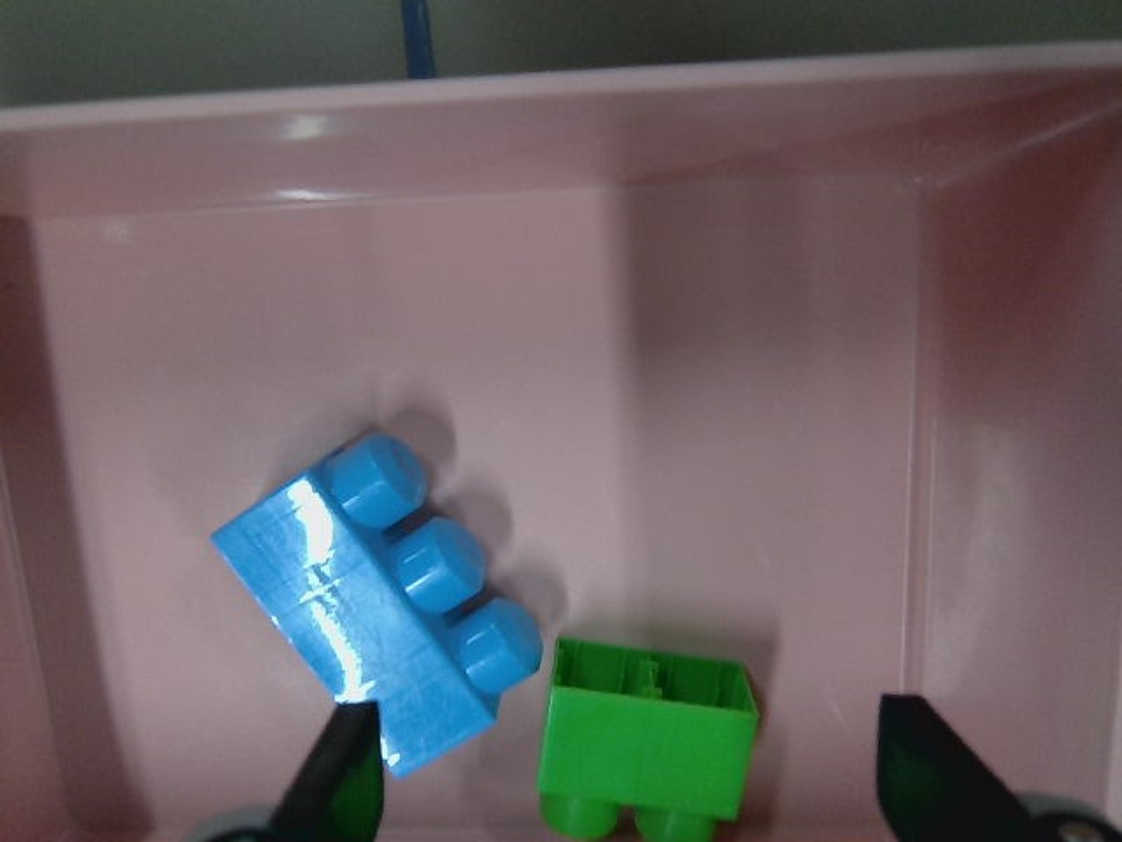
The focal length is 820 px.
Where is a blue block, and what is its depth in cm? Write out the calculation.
Pixel: (369, 595)
Endpoints: (297, 475), (479, 731)
Size in pixels = √((479 - 297)² + (731 - 475)²) = 314 px
Real size ≈ 9.5 cm
Distance from the camera = focal length × real size / size in pixels = 820 × 9.5 / 314 = 24.8 cm
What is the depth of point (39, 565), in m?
0.281
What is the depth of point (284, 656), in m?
0.285
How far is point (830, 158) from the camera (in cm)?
22.2
